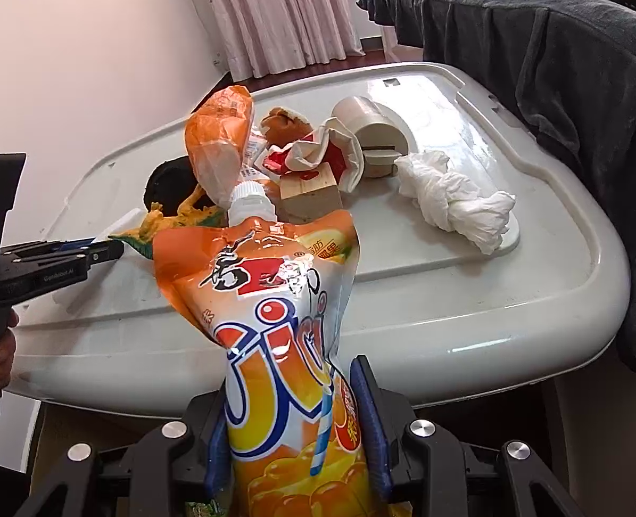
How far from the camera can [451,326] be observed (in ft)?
0.472

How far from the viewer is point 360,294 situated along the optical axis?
0.177m

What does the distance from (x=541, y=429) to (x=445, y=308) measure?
31.6 cm

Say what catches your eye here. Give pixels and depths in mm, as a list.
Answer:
- wooden block [313,191]: 191 mm
- cardboard box [52,436]: 220 mm
- orange juice pouch [276,345]: 87 mm
- crumpled white tissue [452,202]: 170 mm
- tape roll [372,132]: 218 mm

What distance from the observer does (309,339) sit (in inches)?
3.70

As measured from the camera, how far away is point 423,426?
0.073 m

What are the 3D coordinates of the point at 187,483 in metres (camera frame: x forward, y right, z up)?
(0.055, -0.028, -0.049)

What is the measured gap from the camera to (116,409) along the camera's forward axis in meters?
0.168

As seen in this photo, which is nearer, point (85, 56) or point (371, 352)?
point (371, 352)

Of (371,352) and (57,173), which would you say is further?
(57,173)

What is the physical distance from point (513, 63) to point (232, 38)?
1891mm

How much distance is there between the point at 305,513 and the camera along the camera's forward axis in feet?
0.215

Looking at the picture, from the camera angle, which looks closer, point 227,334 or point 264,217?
point 227,334

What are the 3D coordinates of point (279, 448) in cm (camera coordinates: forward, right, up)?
(7.3, -0.9, -4.8)

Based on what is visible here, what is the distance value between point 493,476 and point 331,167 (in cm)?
19.9

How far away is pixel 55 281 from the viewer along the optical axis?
182mm

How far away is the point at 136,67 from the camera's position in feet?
3.237

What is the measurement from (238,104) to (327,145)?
73mm
